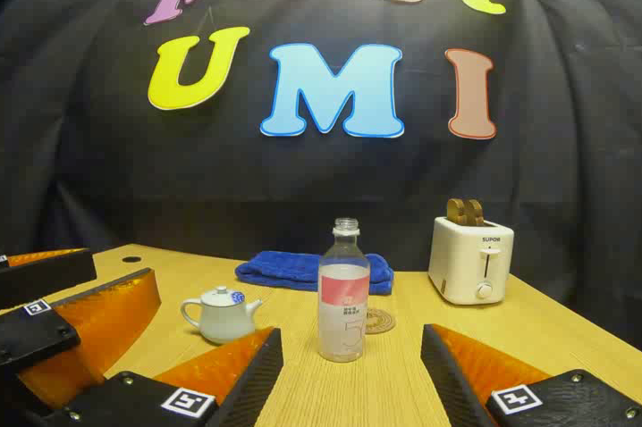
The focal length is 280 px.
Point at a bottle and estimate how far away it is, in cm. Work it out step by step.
Pixel: (345, 270)
Opposite edges: (317, 289), (367, 289)
Size in pixels = 367 - 317 = 50 px
Physical size ≈ 5.2 cm
Depth = focal length * physical size / size in pixels = 280 * 5.2 / 50 = 29.1 cm
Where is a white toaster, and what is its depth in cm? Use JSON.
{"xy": [468, 267], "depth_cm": 44.5}
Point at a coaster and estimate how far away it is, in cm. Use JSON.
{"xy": [381, 321], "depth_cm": 40.8}
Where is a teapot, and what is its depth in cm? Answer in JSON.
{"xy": [226, 314], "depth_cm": 29.8}
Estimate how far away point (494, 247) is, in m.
0.431
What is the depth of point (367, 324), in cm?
39.7
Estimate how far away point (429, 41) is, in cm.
64.5
